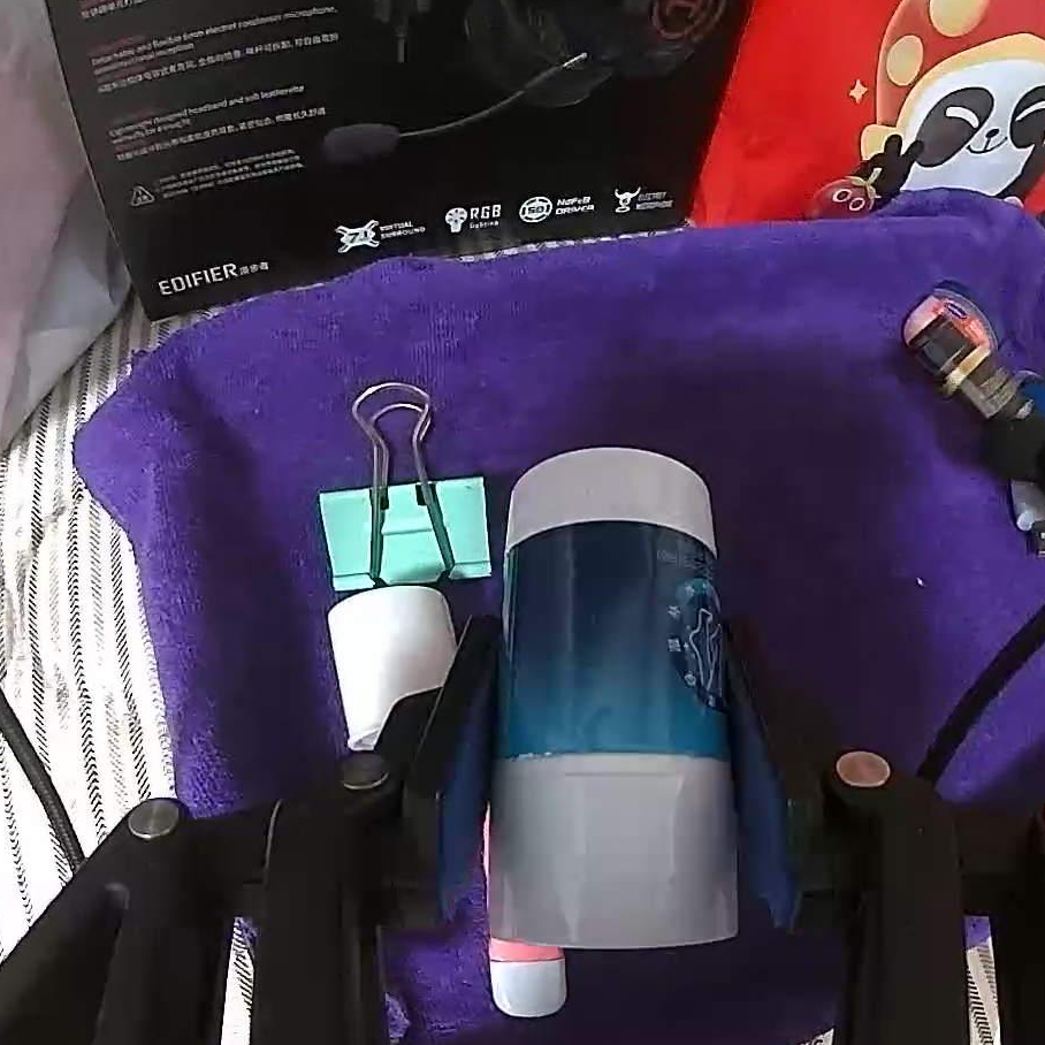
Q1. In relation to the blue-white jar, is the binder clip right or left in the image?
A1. left

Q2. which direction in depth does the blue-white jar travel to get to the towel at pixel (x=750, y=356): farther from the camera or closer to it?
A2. farther

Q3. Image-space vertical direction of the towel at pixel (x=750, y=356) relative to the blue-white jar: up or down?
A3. up

